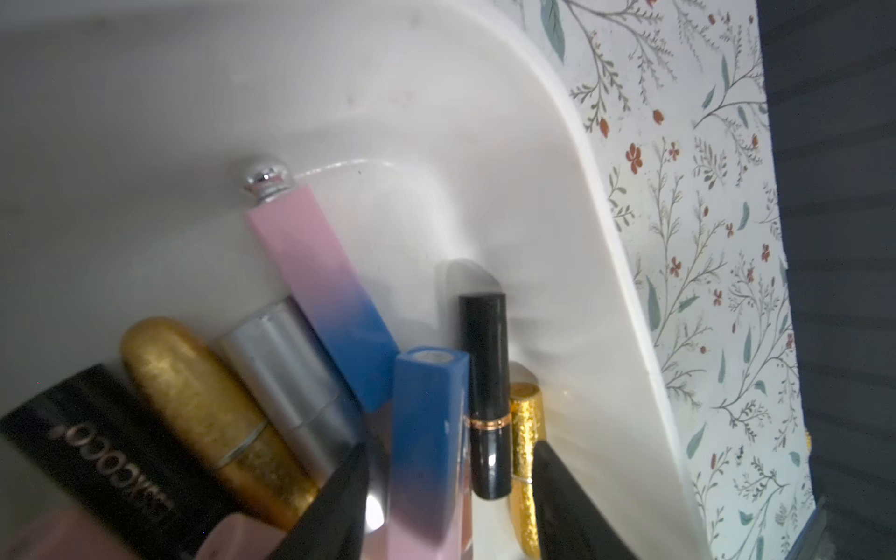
In reality, the silver knob is 0.5 inches wide.
The distance between the lens and the silver knob is 3.3 inches.
The camera depth at the silver tube near x=290, y=378 is 3.5 inches.
Between the blue-to-pink square lipstick tube near x=426, y=416 and the silver tube near x=290, y=378, the distance is 1.6 inches.
distance from the white rounded plastic storage box near x=601, y=203 to the gold bullet-shaped tube near x=194, y=388 is roughly 4.5 inches
